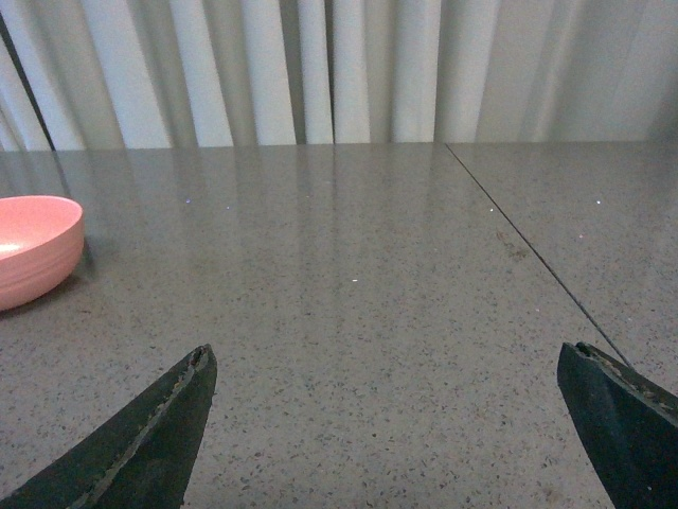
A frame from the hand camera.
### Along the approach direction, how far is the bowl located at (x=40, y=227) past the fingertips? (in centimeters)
26.7 cm

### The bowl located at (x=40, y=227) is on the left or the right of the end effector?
left

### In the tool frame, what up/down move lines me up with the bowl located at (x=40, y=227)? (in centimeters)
down by 9.5 cm

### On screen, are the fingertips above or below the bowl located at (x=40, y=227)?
below

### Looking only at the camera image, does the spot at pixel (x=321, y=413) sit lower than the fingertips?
yes

